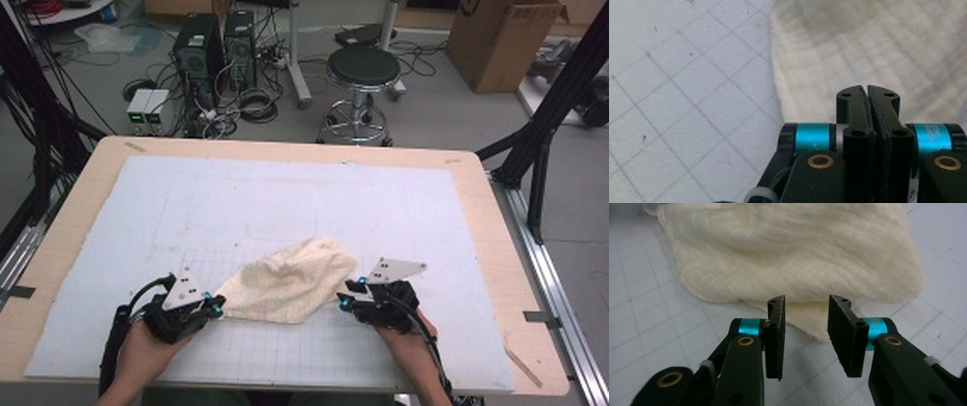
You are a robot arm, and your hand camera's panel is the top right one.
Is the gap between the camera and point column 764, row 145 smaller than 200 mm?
Yes.

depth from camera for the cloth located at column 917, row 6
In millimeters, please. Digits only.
136

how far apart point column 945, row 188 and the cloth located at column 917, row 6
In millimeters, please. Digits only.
104

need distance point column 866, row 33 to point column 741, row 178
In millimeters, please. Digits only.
85

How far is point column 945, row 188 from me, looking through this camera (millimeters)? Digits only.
58

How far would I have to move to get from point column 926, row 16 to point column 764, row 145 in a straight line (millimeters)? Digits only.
93

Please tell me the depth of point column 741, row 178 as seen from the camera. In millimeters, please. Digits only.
130

